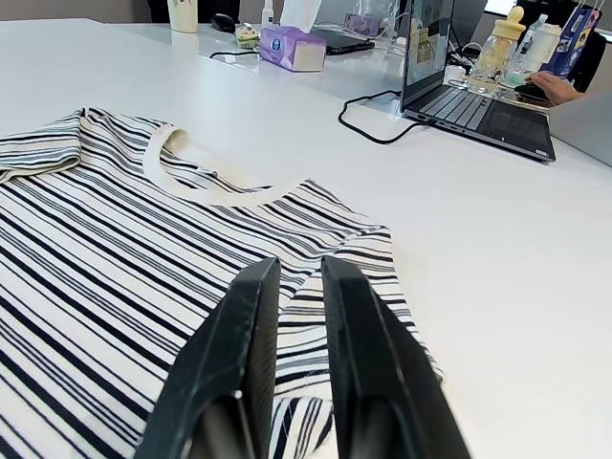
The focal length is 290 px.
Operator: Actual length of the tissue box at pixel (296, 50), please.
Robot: ~0.146 m.
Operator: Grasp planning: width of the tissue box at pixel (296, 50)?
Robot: ~0.091 m.
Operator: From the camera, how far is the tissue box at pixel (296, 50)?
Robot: ~0.613 m.
